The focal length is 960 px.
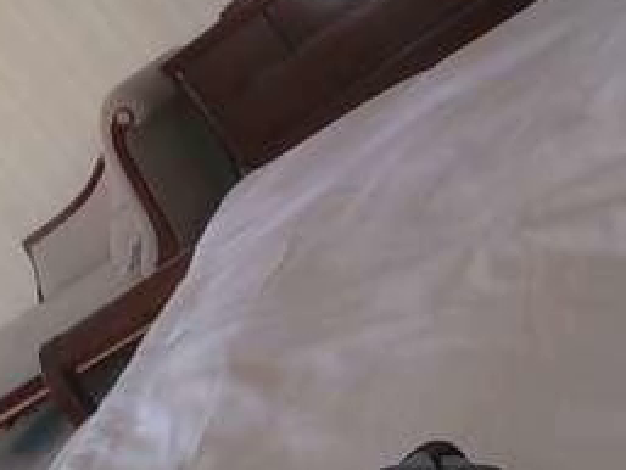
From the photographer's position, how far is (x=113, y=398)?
112.0 cm

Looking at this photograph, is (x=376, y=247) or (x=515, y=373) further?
(x=376, y=247)

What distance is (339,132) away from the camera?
1467 mm

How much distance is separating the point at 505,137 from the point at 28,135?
3.257m

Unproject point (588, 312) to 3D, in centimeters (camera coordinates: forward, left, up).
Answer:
(55.5, -16.4, -4.6)

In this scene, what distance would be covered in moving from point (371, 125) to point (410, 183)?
36.9 cm

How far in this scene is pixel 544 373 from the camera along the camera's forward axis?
1.749 ft

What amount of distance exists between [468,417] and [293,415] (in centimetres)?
19.4

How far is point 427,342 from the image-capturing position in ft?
2.154

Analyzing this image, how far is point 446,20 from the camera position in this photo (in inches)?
115.51

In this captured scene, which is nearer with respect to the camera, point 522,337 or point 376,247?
point 522,337

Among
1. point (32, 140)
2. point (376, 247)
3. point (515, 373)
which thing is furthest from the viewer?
point (32, 140)

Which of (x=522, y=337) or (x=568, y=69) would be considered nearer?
(x=522, y=337)

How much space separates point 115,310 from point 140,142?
132.6 centimetres

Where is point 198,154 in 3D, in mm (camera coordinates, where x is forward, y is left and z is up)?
(3385, 392, 279)

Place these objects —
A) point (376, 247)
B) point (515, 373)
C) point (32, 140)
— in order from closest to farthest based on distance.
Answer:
1. point (515, 373)
2. point (376, 247)
3. point (32, 140)

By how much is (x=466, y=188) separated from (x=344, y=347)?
211 millimetres

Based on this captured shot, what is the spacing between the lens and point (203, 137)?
344.4 centimetres

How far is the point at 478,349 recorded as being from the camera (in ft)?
1.976

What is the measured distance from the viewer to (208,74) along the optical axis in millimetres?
3157

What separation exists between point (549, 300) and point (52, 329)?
3.059 meters

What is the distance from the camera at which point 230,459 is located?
2.310ft

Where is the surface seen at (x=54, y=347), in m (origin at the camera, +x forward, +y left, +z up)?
(1.903, 0.501, -0.220)
